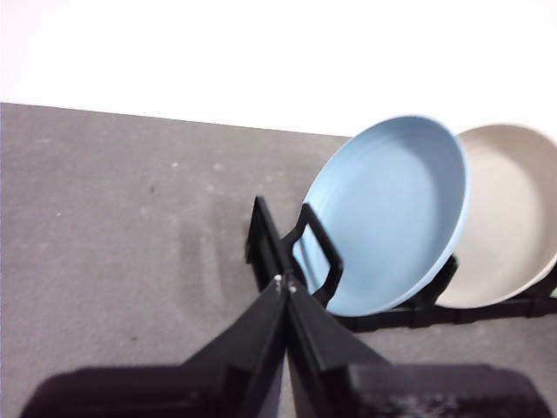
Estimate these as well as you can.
Sideways move to line up with the blue plate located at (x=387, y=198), please. (in mm) Roughly is fine.
That's 103 mm right.
Along the gripper's forward direction, how far do the fingertips have left to the blue plate? (in mm) Roughly is fine.
That'd be 259 mm.
